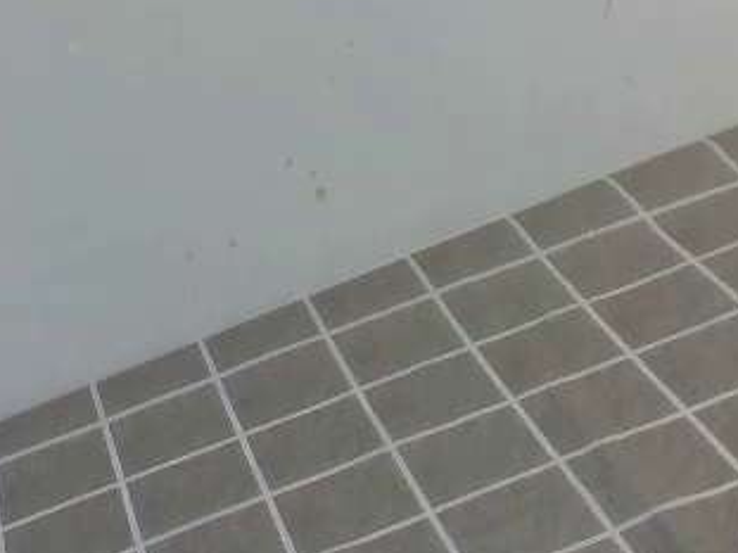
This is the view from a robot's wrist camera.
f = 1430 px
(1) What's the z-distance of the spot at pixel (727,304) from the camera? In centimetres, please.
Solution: 58.8
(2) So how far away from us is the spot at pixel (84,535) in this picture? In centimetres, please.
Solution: 55.6
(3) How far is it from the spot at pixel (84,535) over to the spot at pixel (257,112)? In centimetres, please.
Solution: 18.4
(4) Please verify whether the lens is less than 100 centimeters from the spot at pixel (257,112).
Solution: Yep.
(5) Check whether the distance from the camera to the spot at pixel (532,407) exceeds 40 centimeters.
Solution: Yep.
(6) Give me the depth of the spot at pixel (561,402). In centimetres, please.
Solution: 56.1
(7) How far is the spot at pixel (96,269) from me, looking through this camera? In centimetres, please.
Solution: 60.6
